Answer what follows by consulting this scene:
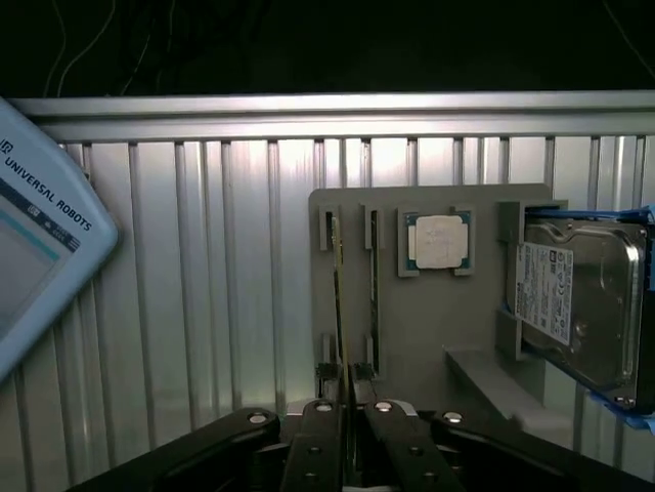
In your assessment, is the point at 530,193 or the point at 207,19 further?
the point at 207,19

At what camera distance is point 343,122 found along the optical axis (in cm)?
33.5

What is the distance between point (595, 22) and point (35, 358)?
144.8 centimetres

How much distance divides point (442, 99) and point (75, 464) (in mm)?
457

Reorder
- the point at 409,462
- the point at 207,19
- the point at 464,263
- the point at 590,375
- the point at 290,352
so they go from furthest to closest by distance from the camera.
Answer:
the point at 207,19 > the point at 290,352 > the point at 464,263 > the point at 590,375 > the point at 409,462

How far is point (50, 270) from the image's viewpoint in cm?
31.8

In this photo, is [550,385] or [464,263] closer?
[464,263]

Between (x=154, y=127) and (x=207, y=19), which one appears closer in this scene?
(x=154, y=127)

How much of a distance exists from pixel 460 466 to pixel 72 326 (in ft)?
1.193

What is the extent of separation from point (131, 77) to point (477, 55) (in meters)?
0.965

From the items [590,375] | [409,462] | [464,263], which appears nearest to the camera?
[409,462]

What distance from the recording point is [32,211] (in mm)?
311

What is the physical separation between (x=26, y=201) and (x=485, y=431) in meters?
0.356

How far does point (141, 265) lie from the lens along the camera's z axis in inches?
13.71

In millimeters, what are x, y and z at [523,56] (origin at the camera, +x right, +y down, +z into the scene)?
(544, -536, 1102)

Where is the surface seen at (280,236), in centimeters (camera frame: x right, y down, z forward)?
(-3.9, -1.3, 34.5)

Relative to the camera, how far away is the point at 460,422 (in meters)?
0.099

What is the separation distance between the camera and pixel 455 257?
0.324 metres

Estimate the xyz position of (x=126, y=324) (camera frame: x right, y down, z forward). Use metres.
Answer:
(-0.176, 0.065, 0.352)

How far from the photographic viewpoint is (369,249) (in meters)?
0.332

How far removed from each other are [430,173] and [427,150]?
2.0 cm

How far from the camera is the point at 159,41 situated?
111.4 cm

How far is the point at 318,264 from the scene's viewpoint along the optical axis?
1.099 feet
